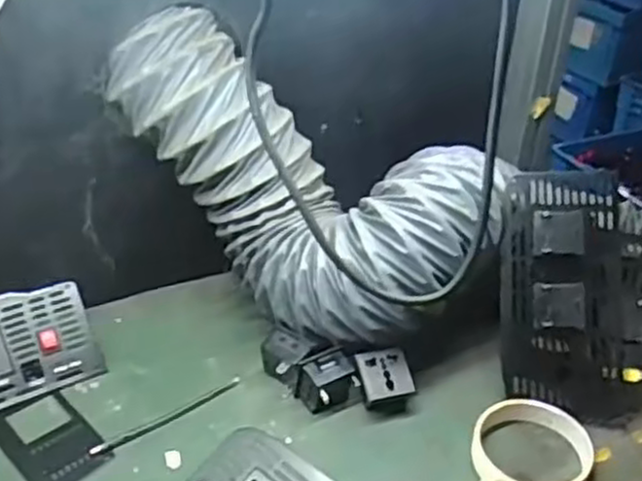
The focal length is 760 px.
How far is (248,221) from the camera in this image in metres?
0.614

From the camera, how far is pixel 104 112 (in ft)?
1.964

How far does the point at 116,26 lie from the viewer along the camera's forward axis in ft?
1.850

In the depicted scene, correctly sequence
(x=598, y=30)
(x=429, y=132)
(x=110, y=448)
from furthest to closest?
(x=598, y=30) → (x=429, y=132) → (x=110, y=448)

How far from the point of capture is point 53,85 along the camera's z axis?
1.866 feet

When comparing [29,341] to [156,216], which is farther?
[156,216]

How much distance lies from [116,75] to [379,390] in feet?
1.020

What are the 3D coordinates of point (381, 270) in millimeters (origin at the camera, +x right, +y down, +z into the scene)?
(45, 22, 554)

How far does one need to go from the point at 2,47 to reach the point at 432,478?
1.390 ft

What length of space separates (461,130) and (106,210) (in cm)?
34.7

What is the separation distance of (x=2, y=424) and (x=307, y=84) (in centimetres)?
37.9

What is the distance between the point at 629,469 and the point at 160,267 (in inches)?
17.04

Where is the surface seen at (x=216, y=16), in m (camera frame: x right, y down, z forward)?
(-0.082, -0.176, 0.601)

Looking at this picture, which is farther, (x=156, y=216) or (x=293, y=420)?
(x=156, y=216)

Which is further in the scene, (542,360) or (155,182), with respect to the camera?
(155,182)

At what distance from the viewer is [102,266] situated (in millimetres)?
682

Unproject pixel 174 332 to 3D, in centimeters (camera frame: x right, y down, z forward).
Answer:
(-12.4, 7.9, 64.7)

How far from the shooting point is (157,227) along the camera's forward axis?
0.683 m

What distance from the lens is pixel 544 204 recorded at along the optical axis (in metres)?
0.595

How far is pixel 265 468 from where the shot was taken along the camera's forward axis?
0.492 m

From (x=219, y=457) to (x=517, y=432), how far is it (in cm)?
22.8

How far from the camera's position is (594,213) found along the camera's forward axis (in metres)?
0.586

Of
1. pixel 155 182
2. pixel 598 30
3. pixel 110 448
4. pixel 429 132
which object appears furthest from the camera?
pixel 598 30
